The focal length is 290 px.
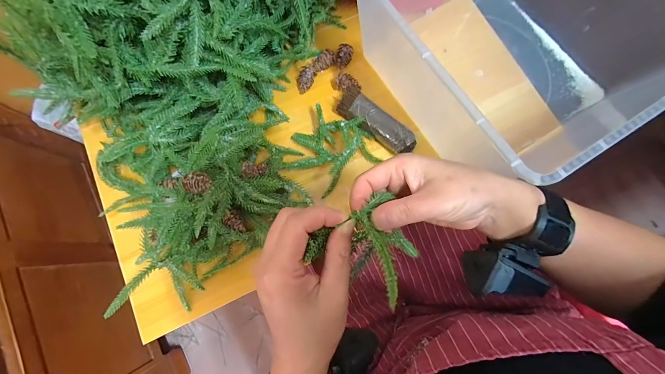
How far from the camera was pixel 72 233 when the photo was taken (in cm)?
64.1

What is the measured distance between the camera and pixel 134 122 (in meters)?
0.36

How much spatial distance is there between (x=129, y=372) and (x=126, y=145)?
54.2 cm

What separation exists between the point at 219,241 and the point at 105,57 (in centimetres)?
21.1

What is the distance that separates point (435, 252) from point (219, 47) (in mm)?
357

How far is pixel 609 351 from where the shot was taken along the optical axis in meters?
0.17

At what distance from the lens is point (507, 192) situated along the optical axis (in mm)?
217

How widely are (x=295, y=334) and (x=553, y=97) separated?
0.45 meters

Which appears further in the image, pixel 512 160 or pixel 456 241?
pixel 456 241

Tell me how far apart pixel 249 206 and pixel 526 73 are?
422 mm

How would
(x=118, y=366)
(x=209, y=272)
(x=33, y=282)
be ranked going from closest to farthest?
(x=209, y=272) → (x=33, y=282) → (x=118, y=366)

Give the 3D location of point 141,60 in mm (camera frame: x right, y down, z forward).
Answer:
(-200, -132, 301)

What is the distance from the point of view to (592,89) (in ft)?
1.30

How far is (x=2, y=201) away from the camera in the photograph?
538 millimetres

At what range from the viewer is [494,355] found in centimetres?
18.9

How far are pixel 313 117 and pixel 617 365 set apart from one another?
35.7 cm

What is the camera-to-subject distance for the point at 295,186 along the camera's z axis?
0.35 meters

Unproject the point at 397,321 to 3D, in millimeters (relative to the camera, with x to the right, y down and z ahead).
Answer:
(92, 191, 409)

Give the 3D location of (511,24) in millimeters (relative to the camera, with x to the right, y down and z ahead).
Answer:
(270, -244, 433)

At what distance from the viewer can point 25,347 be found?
1.488 feet

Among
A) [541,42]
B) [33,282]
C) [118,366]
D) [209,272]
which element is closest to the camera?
[209,272]

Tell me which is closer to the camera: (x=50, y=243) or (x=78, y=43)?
(x=78, y=43)

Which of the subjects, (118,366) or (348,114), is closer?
(348,114)
